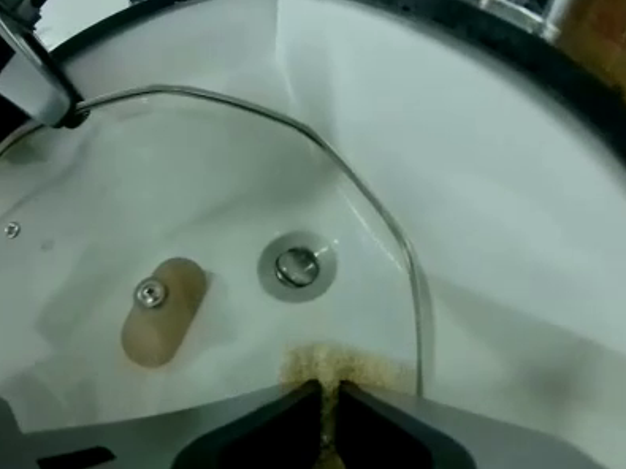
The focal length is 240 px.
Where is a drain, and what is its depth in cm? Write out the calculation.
Position in the image: (293, 268)
Edges: (257, 266), (336, 266)
Size in the image = 336 − 257 = 79 px
Real size ≈ 6.0 cm
Distance from the camera = focal length × real size ÷ size in the image = 240 × 6.0 ÷ 79 = 18.2 cm
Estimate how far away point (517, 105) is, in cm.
6.8
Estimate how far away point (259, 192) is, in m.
0.192
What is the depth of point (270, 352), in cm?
15.0
